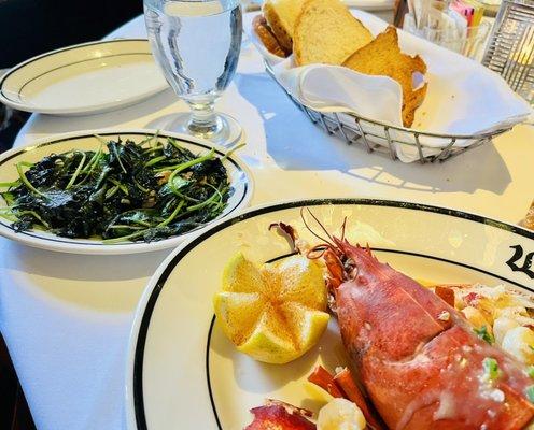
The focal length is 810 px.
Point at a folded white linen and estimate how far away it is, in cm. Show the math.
Location: (382, 95)
Endpoints: (275, 73), (531, 110)
Size in pixels = √((531 - 275)² + (110 - 73)²) = 259 px
Actual size ≈ 21.3 cm
Distance from the camera = focal length × actual size / size in pixels = 810 × 21.3 / 259 = 66.6 cm
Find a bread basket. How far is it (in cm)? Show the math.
Location: (390, 134)
Endpoints: (267, 72), (510, 128)
Size in pixels = √((510 - 267)² + (128 - 72)²) = 249 px
Actual size ≈ 20.2 cm
Distance from the camera = focal length × actual size / size in pixels = 810 × 20.2 / 249 = 65.7 cm
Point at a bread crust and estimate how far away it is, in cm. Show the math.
Location: (392, 68)
Endpoints: (370, 42), (421, 103)
Size in pixels = √((421 - 370)² + (103 - 42)²) = 80 px
Actual size ≈ 6.9 cm
Distance from the camera = focal length × actual size / size in pixels = 810 × 6.9 / 80 = 69.9 cm
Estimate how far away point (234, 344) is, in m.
0.52
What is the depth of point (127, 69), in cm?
79.9
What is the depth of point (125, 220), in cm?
59.1
